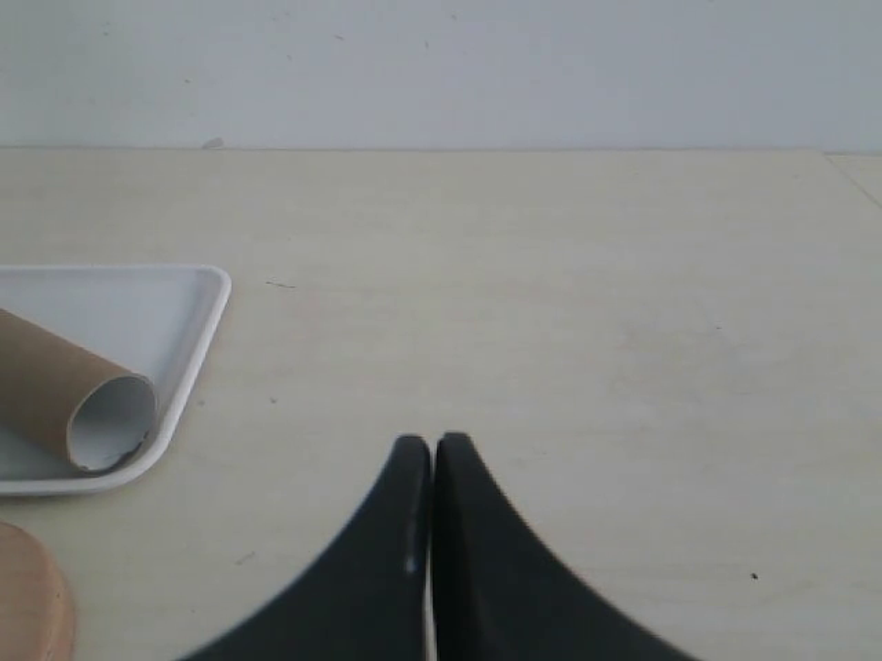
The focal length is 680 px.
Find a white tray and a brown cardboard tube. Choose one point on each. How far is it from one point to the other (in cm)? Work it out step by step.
White tray: at (148, 317), depth ≈ 44.2 cm
Brown cardboard tube: at (69, 400), depth ≈ 31.9 cm
Offset across the image ≈ 3.9 cm
Depth offset = 44.2 - 31.9 = 12.3 cm
Total distance = sqrt(offset across the image^2 + depth offset^2) = sqrt(3.9^2 + 12.3^2) = 12.9 cm
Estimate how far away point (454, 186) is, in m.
0.601
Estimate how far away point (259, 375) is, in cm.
39.8
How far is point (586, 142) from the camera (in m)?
0.655
